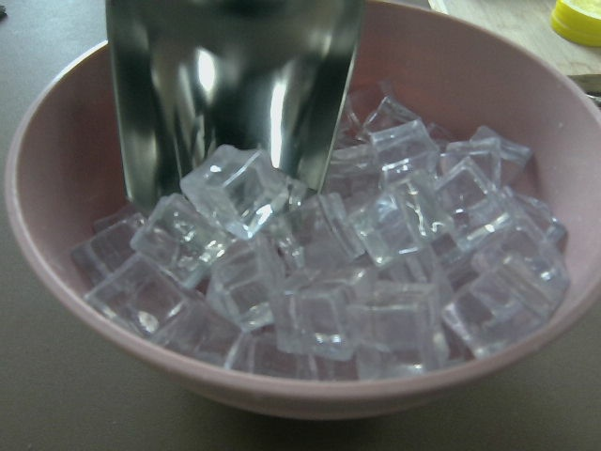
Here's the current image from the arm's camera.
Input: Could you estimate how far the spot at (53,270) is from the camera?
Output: approx. 124 millimetres
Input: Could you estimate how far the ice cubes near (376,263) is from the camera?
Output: approx. 151 millimetres
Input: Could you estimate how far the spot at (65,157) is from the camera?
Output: approx. 167 millimetres
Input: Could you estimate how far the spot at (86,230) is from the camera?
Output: approx. 170 millimetres
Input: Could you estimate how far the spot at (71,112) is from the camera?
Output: approx. 171 millimetres
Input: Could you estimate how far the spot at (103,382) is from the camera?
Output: approx. 187 millimetres
